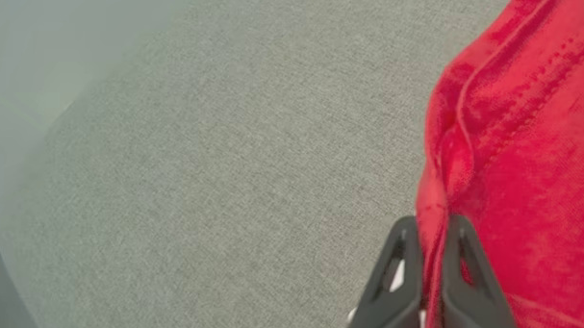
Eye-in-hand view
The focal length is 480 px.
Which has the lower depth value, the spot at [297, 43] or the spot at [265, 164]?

The spot at [265, 164]

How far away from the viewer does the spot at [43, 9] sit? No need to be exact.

872 millimetres

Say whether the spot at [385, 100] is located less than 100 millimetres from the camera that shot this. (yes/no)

No

